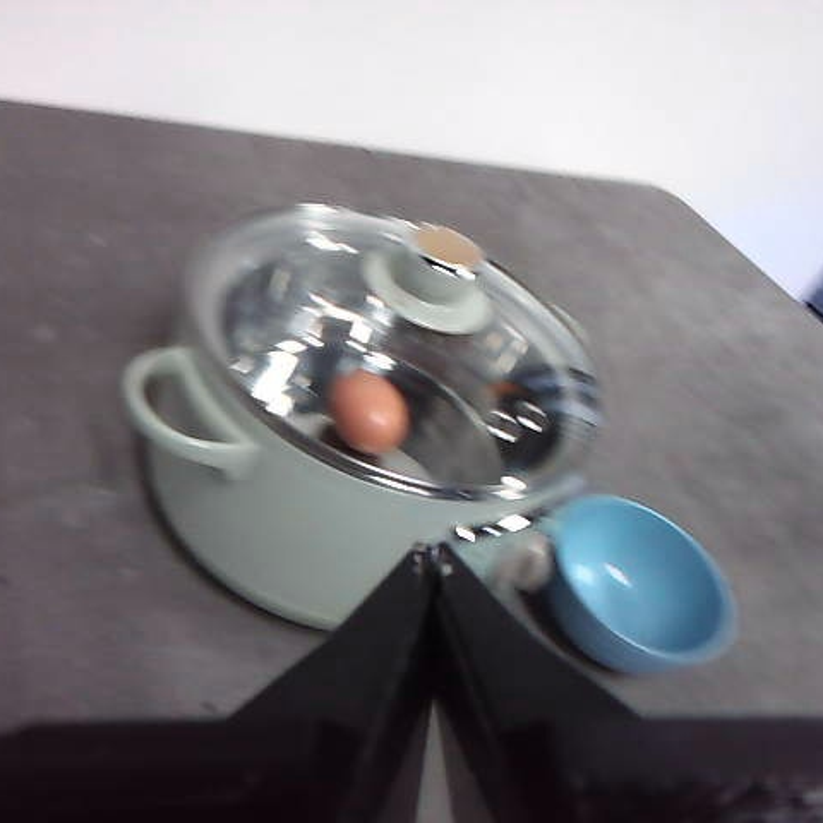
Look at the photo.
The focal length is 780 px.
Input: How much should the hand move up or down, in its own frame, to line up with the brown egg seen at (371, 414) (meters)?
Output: down by 0.087 m
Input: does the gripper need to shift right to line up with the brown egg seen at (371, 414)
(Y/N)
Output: N
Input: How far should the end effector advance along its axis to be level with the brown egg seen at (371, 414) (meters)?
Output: ~0.308 m
